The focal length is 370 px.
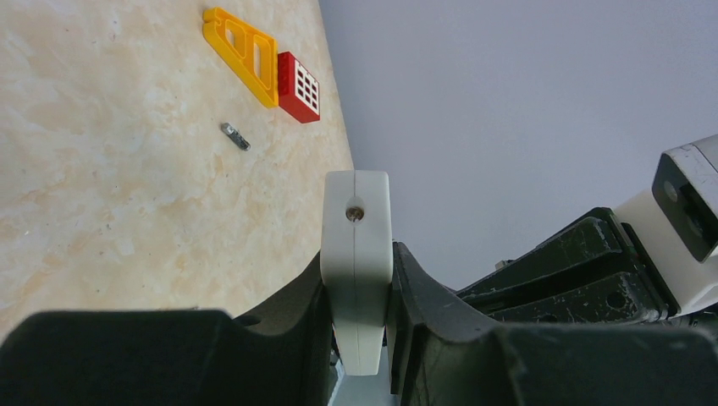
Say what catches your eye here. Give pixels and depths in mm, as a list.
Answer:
- red block (298, 87): 511 mm

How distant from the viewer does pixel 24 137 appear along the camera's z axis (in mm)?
220

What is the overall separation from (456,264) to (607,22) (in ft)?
1.879

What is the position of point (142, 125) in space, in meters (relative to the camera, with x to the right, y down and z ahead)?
(-0.184, -0.064, 0.300)

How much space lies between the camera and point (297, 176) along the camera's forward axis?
550 millimetres

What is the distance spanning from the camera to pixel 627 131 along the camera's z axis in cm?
69.7

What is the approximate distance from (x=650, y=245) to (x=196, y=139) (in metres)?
0.365

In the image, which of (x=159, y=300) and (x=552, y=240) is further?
(x=159, y=300)

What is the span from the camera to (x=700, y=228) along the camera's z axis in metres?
0.154

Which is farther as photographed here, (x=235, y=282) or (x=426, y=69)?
(x=426, y=69)

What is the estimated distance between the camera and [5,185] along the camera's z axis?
0.208m

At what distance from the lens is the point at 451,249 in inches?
34.61

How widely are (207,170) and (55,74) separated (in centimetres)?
14.7

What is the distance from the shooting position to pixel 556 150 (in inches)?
29.20

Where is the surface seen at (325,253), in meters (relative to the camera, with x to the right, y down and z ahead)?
(-0.011, 0.014, 0.100)

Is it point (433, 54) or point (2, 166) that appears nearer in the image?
point (2, 166)

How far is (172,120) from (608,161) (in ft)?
2.520

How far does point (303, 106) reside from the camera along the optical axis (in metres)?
0.529
